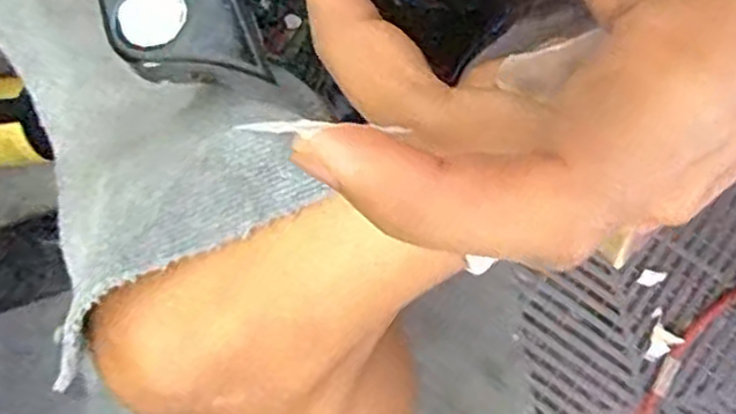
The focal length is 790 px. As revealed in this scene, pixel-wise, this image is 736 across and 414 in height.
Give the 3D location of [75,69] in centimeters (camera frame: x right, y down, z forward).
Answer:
(-13.6, -6.6, 39.6)

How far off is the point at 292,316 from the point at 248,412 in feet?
0.144

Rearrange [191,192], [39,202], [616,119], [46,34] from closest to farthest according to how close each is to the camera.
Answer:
[616,119], [191,192], [46,34], [39,202]

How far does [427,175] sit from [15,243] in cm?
76.2

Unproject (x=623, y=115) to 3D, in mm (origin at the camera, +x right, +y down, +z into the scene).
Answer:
(42, -15, 124)

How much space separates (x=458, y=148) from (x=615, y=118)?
0.113ft

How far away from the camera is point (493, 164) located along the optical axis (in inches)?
4.76

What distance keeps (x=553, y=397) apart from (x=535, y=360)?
1.43 inches

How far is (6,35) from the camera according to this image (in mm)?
406

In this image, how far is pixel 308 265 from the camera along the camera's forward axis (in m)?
0.275

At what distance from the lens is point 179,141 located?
0.290m

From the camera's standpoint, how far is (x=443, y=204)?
120 mm

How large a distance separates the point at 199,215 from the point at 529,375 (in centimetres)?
50.7

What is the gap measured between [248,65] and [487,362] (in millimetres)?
519

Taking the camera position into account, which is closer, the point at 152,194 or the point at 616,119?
the point at 616,119

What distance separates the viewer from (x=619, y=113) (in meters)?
0.125

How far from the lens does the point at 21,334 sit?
2.621 feet

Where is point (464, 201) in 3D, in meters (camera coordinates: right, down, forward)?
(0.015, -0.001, 0.119)

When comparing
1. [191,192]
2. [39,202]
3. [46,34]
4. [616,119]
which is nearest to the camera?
[616,119]

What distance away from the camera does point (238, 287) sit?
27.1 cm

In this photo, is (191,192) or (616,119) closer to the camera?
(616,119)

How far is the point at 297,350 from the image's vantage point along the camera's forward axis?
0.287m
